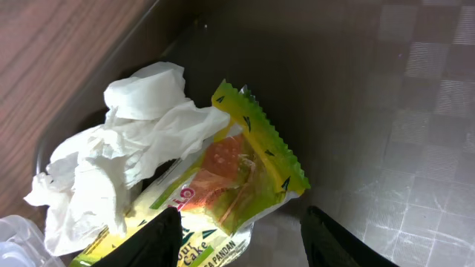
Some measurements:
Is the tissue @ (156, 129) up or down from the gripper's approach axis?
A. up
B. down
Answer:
A.
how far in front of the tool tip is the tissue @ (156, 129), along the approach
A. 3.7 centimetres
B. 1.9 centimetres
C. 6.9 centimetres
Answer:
B.
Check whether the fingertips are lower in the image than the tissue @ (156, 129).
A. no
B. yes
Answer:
B.
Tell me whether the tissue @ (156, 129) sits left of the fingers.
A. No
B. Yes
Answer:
B.
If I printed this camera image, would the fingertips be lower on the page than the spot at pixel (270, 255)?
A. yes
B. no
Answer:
B.
